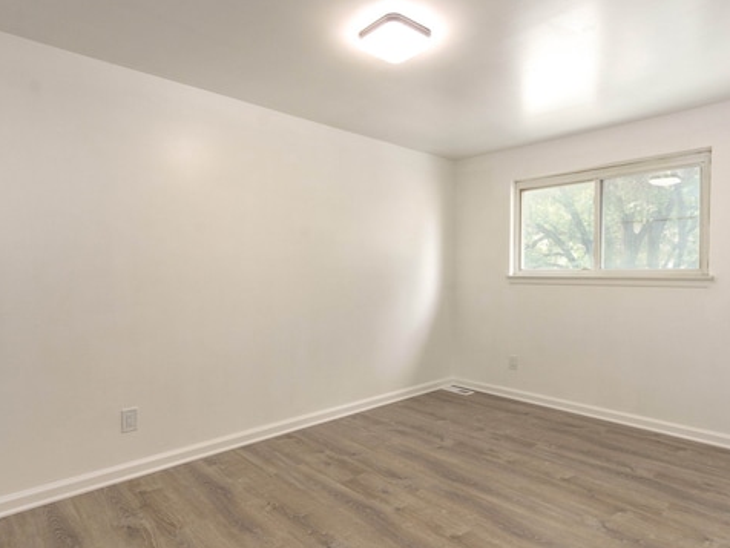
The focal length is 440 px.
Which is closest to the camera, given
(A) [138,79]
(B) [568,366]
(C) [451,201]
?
(A) [138,79]

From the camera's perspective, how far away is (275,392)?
10.7 ft

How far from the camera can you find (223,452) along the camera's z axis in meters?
2.93

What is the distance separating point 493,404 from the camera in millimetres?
3953

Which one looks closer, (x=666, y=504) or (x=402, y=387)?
(x=666, y=504)

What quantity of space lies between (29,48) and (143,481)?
2365mm

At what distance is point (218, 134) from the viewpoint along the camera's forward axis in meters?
2.95

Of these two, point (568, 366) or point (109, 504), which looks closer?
point (109, 504)

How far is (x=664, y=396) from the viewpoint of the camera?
322 cm

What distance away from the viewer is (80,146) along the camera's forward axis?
2416mm

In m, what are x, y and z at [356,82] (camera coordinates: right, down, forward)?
(-0.05, -1.18, 2.73)

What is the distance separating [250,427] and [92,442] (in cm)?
97

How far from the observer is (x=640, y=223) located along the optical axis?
345 centimetres

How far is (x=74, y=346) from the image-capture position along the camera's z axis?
240 cm

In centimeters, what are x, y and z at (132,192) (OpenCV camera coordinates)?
(-134, -47, 259)

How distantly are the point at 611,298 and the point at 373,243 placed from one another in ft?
6.61

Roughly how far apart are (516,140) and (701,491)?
9.51ft

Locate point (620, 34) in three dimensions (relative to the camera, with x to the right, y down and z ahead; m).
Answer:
(1.26, -1.18, 2.15)

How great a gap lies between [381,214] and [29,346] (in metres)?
2.67

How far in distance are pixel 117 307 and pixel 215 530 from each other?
1.32 meters

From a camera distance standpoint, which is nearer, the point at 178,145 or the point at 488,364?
the point at 178,145

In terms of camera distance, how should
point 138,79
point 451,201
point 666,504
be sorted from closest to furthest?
point 666,504 < point 138,79 < point 451,201

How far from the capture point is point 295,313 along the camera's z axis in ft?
11.0
